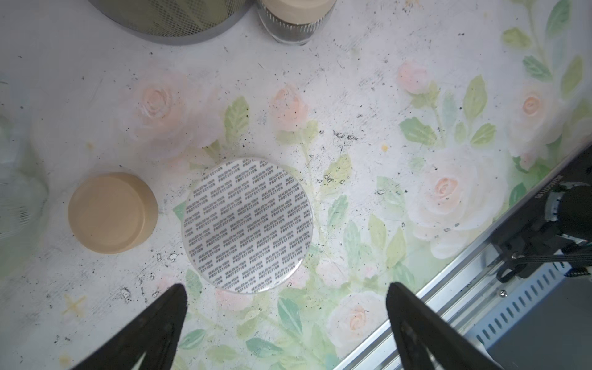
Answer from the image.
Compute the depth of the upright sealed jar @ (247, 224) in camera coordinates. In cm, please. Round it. Looks like 13 centimetres.
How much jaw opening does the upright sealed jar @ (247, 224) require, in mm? I'd estimate 83 millimetres.
